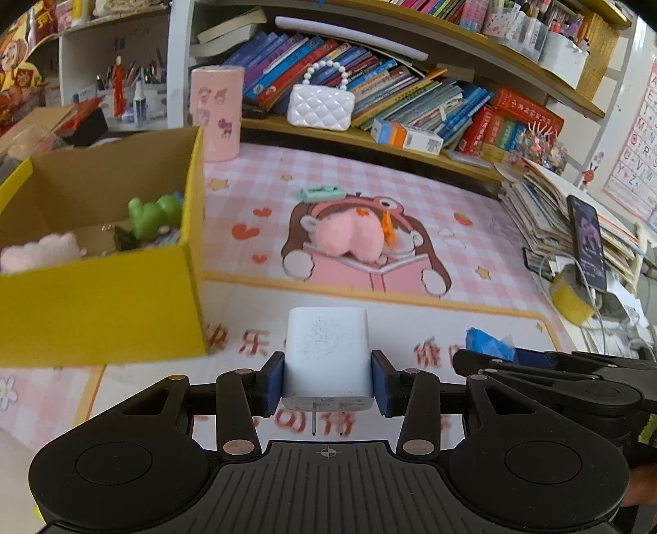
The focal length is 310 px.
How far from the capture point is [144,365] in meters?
0.209

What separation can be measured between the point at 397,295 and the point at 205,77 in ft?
1.366

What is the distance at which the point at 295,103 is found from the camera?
0.500m

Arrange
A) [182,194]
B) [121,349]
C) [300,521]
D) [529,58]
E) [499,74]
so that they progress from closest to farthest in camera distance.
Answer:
[300,521], [121,349], [182,194], [529,58], [499,74]

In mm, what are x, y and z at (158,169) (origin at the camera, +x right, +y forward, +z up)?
(-194, 291, 129)

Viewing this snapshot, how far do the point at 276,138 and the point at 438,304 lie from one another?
47.4 centimetres

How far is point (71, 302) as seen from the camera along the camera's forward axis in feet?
0.464

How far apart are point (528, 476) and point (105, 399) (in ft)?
0.858

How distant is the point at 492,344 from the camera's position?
0.193 m

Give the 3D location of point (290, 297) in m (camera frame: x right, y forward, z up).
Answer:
(-0.039, 0.294, -0.014)

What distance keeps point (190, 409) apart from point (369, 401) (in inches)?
2.99

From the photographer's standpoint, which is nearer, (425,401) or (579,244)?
(425,401)

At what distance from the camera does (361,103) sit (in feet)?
1.823

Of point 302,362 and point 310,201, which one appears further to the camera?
point 310,201

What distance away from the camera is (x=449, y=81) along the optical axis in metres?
0.515

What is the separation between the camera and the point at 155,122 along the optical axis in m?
0.573

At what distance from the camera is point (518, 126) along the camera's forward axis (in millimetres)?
596

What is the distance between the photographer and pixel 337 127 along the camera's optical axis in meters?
0.545

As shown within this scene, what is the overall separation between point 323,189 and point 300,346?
0.328 m

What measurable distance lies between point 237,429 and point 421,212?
0.458 meters

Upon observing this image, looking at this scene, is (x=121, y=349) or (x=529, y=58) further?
(x=529, y=58)

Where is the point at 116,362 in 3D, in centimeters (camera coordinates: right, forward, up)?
(-17.4, 20.0, -6.5)

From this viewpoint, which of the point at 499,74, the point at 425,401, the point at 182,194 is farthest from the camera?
the point at 499,74
